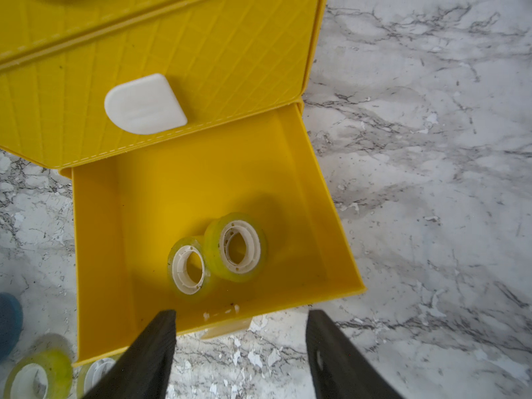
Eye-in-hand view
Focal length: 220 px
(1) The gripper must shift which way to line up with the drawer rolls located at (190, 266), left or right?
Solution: left
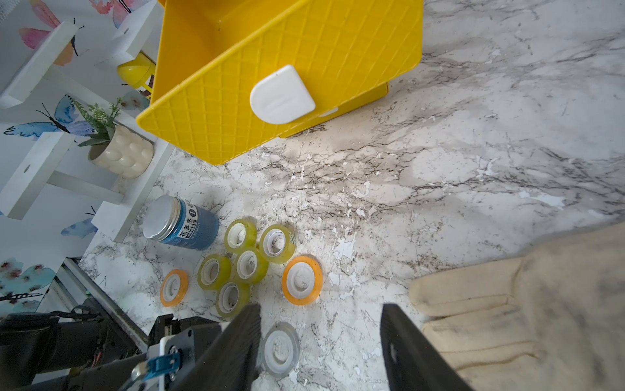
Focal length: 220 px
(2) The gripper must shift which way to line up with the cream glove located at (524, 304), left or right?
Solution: right
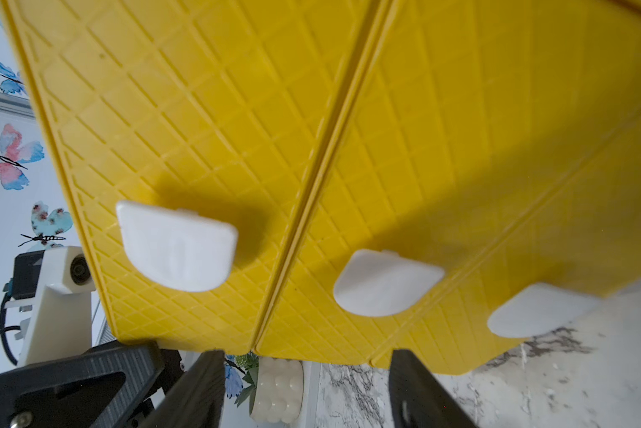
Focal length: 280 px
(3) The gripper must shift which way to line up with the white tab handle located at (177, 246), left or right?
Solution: left
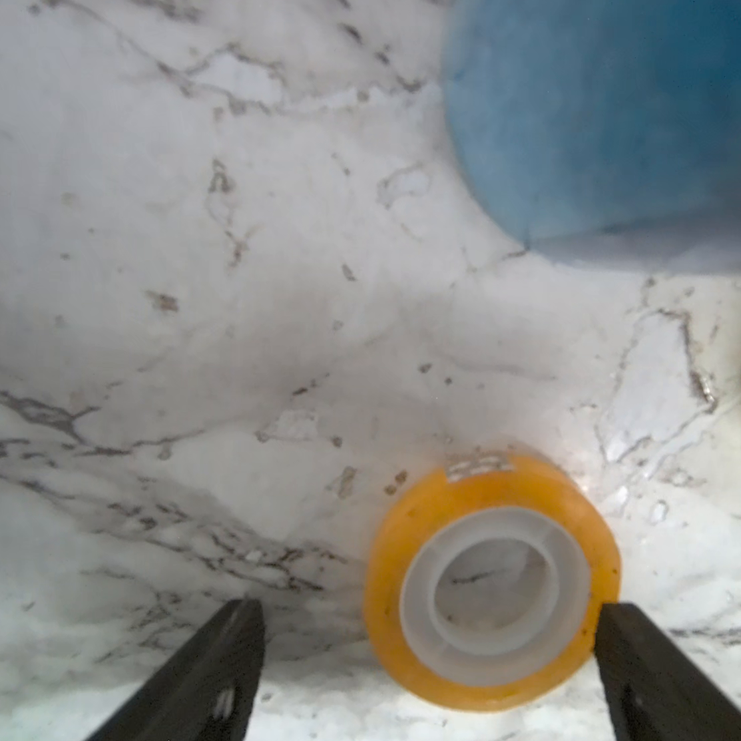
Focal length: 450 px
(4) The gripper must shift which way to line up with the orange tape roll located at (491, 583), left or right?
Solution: right
